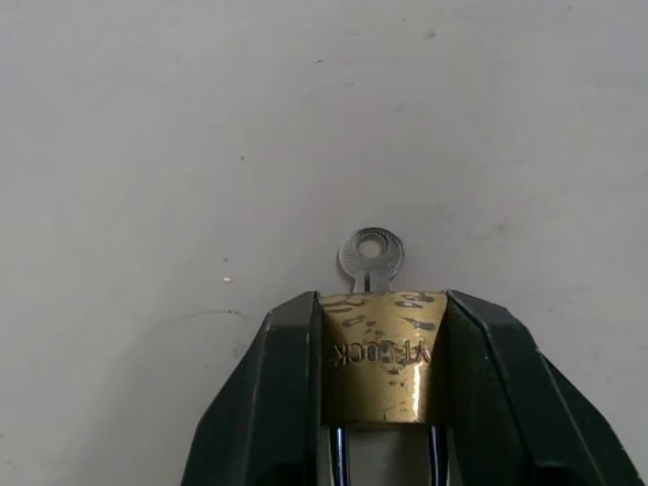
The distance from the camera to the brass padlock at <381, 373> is 0.082 m.
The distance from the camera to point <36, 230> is 0.104 m.
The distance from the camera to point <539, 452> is 0.058 m.
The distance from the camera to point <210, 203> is 0.106 m.
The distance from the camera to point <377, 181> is 0.107 m.
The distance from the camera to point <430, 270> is 0.100 m.
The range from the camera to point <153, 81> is 0.119 m.
